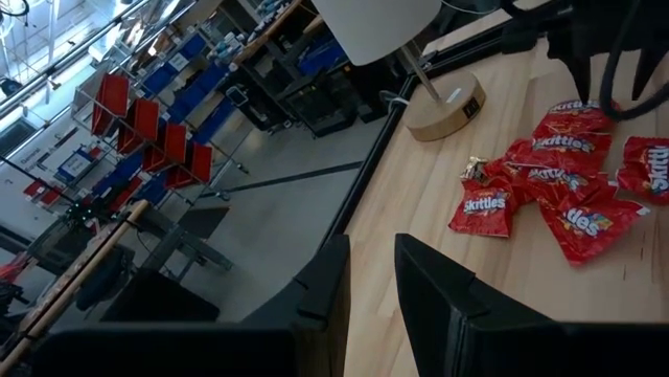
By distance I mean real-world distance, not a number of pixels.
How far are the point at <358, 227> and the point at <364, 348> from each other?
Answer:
20.2 centimetres
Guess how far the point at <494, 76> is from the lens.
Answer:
57.9 centimetres
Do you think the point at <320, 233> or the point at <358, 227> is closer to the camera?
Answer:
the point at <358, 227>
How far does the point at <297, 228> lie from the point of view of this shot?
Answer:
247.4 centimetres
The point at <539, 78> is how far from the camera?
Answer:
50.4 centimetres
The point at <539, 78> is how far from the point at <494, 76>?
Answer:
8.6 centimetres
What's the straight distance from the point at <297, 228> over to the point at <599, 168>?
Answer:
222.5 centimetres
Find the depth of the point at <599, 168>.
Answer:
33.9 centimetres
